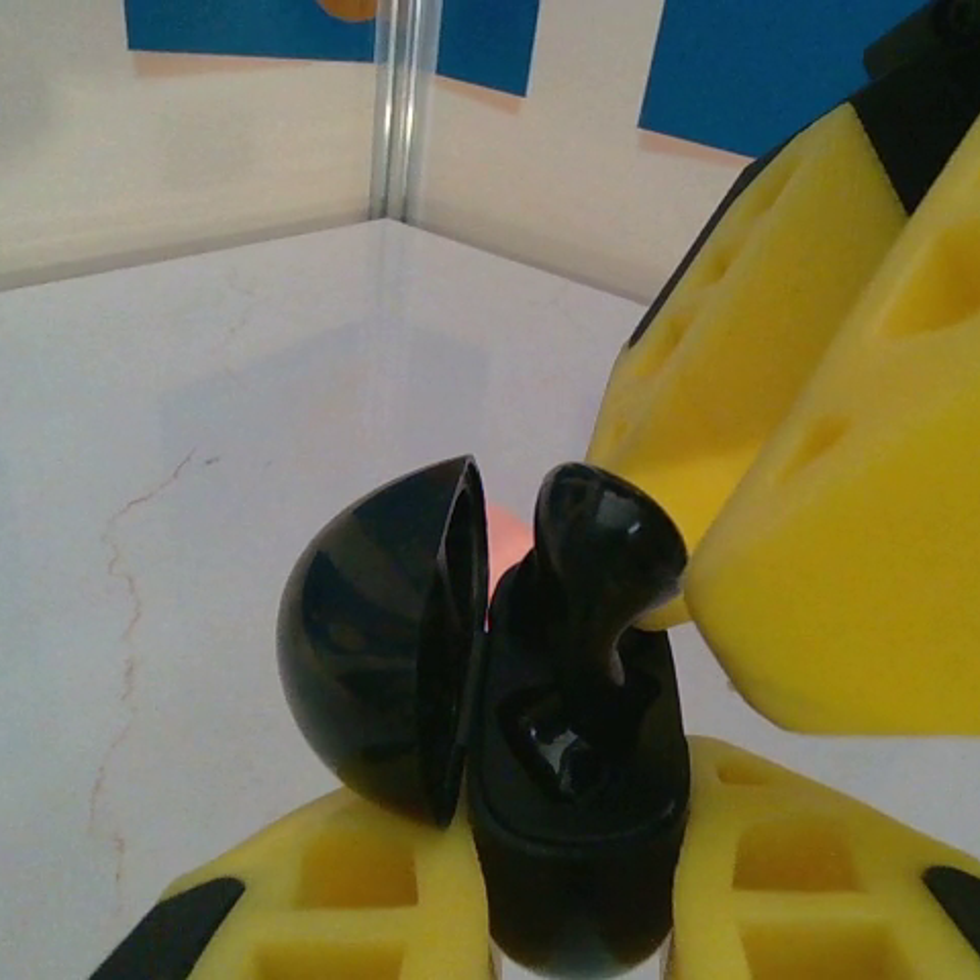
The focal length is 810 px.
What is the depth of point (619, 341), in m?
0.588
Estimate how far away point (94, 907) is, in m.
0.192
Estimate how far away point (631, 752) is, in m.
0.072
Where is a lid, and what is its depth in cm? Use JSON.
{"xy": [386, 597], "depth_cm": 6.7}
